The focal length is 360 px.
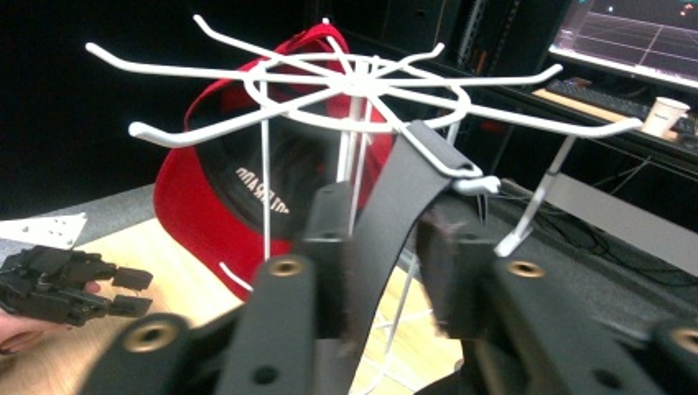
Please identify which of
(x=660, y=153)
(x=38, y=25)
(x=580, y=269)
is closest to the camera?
(x=660, y=153)

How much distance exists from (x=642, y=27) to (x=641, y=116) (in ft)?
1.050

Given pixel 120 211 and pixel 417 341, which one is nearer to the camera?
pixel 417 341

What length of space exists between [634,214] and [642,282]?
470 mm

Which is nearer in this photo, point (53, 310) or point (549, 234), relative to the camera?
point (53, 310)

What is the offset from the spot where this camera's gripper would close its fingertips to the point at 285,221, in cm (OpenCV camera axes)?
(-7.4, 1.9, 26.1)

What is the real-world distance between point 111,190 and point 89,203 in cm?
11.0

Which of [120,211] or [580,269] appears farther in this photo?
[580,269]

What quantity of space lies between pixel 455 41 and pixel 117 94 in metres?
1.539

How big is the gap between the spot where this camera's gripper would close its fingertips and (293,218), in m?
0.269

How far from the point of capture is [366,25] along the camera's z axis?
1.626 m

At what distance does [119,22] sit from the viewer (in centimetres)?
104.1

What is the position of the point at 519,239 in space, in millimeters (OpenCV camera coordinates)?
(805, 200, 1681)

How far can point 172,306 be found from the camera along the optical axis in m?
0.501

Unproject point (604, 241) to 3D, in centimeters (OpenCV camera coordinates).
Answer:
(132.4, 22.8, 183.4)

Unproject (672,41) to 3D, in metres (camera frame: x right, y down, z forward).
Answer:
(1.031, -0.494, 1.135)

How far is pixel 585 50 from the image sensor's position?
4.214 ft

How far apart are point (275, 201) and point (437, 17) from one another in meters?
1.332

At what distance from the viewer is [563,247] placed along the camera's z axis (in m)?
1.751

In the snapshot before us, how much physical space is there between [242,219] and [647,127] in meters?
1.168

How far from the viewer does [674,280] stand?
5.451 ft

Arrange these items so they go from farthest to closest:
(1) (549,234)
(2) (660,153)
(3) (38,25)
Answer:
(1) (549,234) > (3) (38,25) > (2) (660,153)

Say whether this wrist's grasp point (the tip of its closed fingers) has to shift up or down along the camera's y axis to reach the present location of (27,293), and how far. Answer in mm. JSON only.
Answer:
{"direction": "down", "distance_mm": 86}

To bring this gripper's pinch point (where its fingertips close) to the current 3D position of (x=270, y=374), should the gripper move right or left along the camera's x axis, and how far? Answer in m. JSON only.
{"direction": "left", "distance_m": 0.020}

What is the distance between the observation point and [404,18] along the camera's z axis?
150.1 centimetres

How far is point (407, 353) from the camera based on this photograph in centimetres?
49.8

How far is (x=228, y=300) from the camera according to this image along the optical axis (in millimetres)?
525
